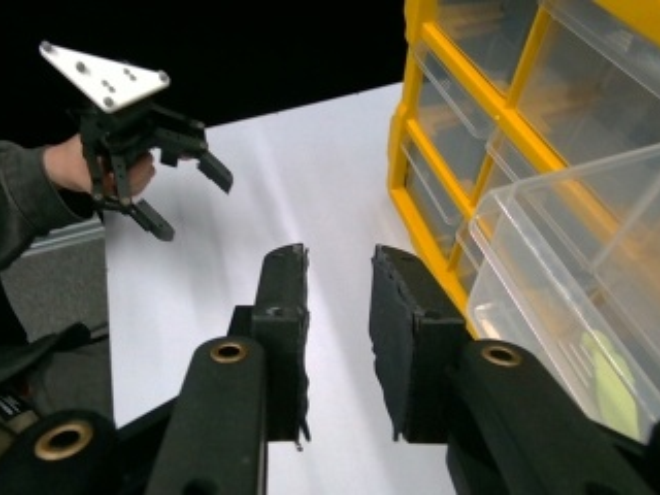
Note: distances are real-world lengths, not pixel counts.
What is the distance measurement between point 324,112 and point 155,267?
327mm

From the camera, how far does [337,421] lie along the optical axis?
39.1cm

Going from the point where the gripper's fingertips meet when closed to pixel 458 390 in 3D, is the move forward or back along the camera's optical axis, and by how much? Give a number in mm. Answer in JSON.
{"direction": "back", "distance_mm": 40}

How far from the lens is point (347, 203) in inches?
21.49

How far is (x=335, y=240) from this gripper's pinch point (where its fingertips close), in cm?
39.9

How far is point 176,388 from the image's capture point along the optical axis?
0.41 metres

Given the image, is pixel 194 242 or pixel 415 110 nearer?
pixel 415 110

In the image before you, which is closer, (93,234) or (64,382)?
(64,382)

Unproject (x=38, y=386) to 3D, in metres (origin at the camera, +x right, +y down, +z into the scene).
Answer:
(-0.343, 0.164, 0.498)

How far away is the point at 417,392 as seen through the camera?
80 millimetres

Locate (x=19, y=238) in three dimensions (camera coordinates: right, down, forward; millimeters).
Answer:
(-324, -10, 441)

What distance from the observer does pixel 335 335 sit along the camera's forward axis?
0.44 m

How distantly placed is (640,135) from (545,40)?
7.8cm

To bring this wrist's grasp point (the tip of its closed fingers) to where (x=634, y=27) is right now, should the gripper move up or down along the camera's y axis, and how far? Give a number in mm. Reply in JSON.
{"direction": "up", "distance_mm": 99}

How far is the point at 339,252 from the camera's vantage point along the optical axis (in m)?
0.50

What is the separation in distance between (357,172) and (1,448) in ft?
1.62

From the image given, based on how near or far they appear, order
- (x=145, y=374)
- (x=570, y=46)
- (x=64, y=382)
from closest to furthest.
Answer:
(x=570, y=46), (x=145, y=374), (x=64, y=382)

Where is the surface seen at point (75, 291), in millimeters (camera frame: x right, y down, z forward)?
(-723, 126, 1215)

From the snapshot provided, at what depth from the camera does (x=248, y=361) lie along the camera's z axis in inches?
2.60

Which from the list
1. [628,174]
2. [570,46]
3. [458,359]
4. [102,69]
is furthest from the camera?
[102,69]

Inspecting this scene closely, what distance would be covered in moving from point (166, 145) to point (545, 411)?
414 mm

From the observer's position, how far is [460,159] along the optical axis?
1.245 feet

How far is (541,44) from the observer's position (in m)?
0.26

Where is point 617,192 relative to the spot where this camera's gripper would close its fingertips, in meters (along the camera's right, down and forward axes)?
(0.107, -0.027, 0.062)

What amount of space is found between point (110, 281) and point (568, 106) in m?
0.45

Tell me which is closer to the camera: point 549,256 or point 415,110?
point 549,256

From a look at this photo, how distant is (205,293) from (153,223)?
0.13m
